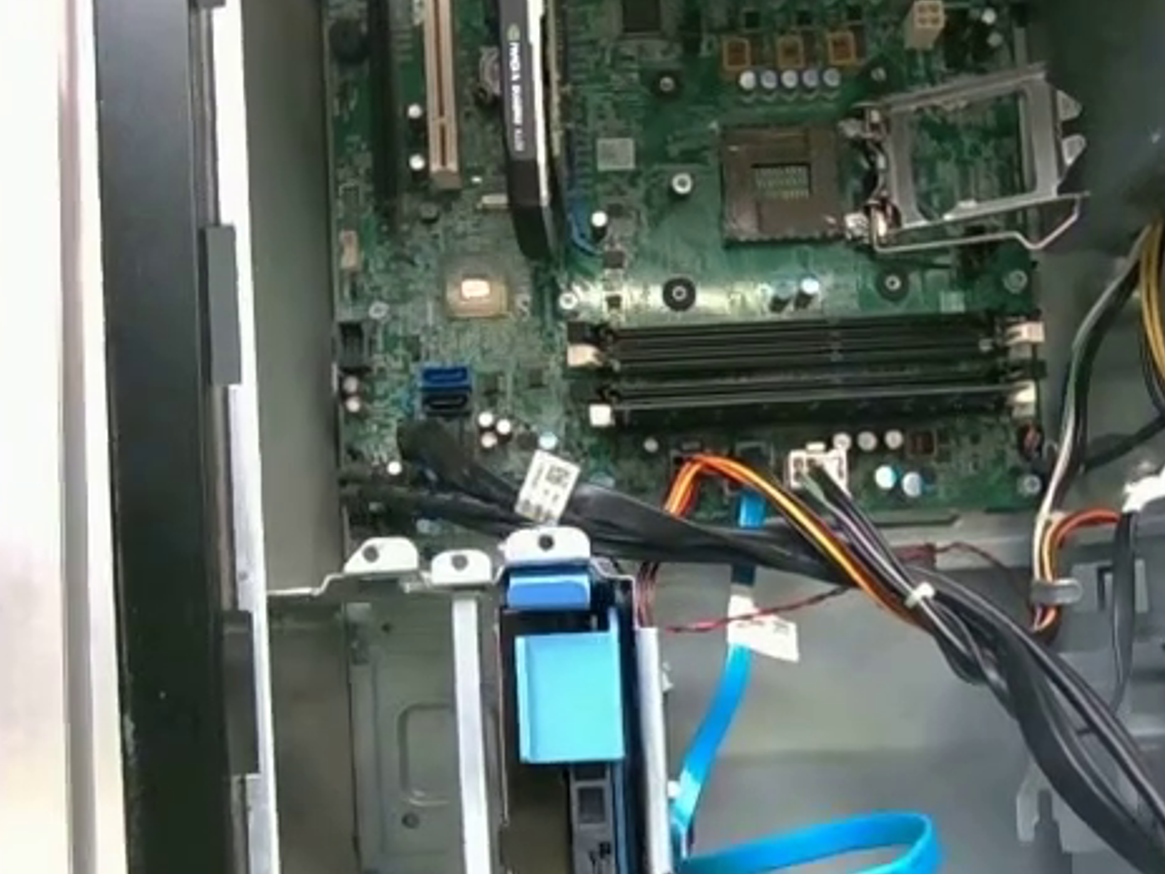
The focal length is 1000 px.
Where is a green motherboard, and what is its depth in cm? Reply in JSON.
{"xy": [706, 305], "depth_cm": 35.3}
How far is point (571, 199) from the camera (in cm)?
34.0
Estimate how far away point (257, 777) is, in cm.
19.7
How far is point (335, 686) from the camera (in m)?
0.340
